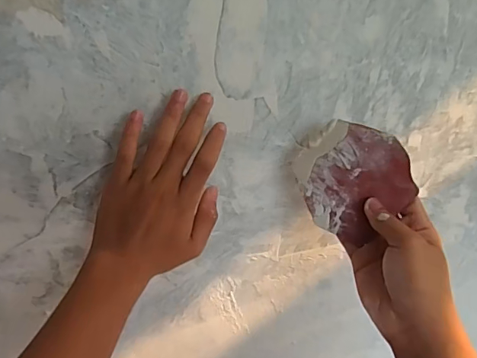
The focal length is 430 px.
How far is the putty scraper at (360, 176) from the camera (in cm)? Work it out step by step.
Edge pixels: (313, 221), (399, 141)
Actual span ≈ 10.5 cm
Span in the image = √((399 − 313)² + (221 − 141)²) = 117 px
Distance = focal length × actual span ÷ span in the image = 430 × 10.5 ÷ 117 = 38.6 cm
